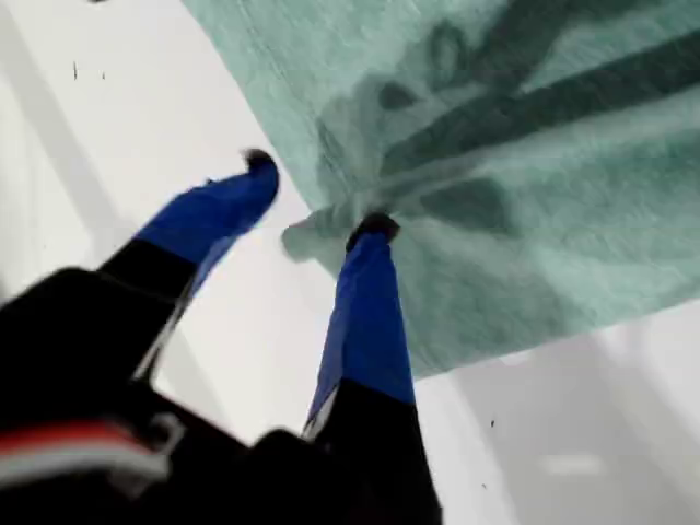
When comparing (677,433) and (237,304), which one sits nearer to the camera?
(677,433)

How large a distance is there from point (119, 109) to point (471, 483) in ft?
0.73

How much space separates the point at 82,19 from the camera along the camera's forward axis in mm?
235

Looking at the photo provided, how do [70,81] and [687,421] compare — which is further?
[70,81]

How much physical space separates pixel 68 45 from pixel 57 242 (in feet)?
0.40

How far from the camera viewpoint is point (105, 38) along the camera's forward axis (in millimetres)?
232

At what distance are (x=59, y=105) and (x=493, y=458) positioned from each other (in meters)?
0.26

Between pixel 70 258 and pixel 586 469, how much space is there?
0.29 metres

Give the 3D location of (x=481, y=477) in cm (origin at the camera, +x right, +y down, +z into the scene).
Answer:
(5.3, 8.4, 21.1)

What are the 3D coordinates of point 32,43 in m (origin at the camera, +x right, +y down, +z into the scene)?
(-0.152, -0.106, 0.262)

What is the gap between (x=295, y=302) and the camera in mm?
233

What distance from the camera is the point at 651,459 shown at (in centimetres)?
17.1

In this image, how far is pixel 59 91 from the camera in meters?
0.26

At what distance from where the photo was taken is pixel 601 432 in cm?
17.7

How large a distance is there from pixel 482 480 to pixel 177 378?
177 mm

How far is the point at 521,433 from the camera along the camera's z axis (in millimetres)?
194

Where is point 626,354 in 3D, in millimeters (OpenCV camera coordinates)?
(84, 28, 163)

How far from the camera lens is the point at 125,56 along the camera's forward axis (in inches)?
9.03

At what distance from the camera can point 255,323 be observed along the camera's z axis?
252mm

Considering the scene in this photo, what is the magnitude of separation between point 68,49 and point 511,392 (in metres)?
0.24

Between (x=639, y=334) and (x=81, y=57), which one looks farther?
(x=81, y=57)
